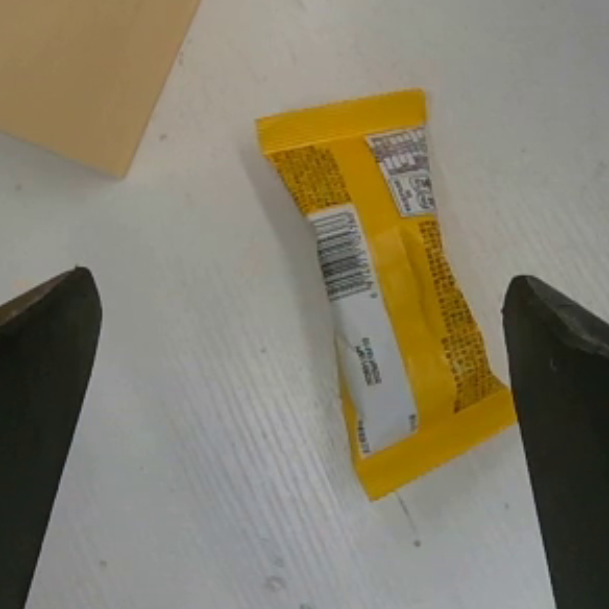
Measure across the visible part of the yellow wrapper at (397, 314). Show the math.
Actual size ≈ 13.4 cm
Endpoints: (338, 104), (440, 463)
Size in the image = sqrt((440 - 338)^2 + (463 - 104)^2) = 373 px
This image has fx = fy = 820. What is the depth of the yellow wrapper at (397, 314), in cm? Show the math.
Distance = focal length * actual size / size in the image = 820 * 13.4 / 373 = 29.5 cm
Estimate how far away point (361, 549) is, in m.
0.297
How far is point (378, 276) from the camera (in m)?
0.278
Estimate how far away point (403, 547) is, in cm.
29.5
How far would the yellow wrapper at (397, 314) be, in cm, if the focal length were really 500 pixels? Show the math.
Distance = focal length * actual size / size in the image = 500 * 13.4 / 373 = 18.0 cm
